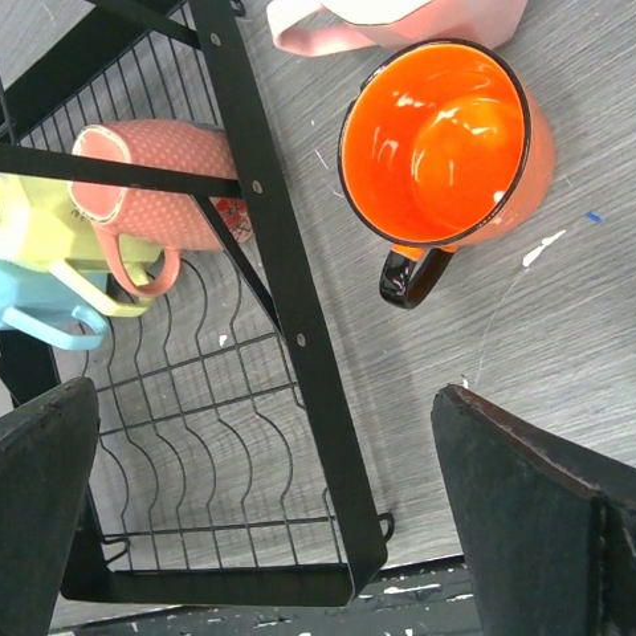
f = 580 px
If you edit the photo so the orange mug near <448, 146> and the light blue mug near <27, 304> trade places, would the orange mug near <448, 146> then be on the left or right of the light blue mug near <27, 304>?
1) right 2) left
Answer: 2)
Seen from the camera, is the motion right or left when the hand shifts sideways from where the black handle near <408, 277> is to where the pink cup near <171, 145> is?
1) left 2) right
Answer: 1)
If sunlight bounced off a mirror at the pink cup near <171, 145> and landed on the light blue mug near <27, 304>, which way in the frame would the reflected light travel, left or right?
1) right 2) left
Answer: 2)
